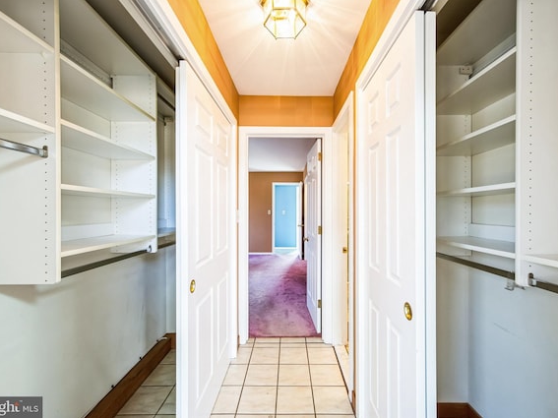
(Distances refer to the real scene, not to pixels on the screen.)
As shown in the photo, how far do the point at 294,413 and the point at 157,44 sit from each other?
2.14 metres

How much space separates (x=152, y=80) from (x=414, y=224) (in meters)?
1.72

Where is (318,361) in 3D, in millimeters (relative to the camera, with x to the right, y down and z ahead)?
(340, 1295, 2316)

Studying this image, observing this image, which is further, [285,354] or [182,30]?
[285,354]

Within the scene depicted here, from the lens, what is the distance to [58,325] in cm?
138

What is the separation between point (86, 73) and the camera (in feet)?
3.77

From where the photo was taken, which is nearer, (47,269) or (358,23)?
(47,269)

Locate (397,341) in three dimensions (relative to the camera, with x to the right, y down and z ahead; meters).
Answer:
(0.48, 0.54, 1.09)

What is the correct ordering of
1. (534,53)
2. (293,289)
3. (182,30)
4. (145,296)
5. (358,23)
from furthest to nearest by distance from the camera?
(293,289) > (145,296) > (358,23) > (182,30) > (534,53)

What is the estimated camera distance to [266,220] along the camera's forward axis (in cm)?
780

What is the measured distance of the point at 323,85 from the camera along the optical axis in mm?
2309

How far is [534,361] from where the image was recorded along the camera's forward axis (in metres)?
1.20

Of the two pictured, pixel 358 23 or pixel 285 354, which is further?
pixel 285 354

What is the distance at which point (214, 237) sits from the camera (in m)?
1.83

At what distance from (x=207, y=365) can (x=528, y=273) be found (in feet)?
5.42

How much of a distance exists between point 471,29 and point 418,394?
1461mm

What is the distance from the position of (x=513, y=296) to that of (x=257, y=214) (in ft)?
22.0

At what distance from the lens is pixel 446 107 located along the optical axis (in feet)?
4.61

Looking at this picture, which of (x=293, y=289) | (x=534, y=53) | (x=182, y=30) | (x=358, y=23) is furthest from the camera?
(x=293, y=289)

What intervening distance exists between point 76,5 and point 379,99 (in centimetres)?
130

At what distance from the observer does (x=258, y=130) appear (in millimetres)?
2551

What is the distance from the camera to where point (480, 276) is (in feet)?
4.86

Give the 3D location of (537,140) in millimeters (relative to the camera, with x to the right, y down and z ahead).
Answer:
(819, -217, 835)
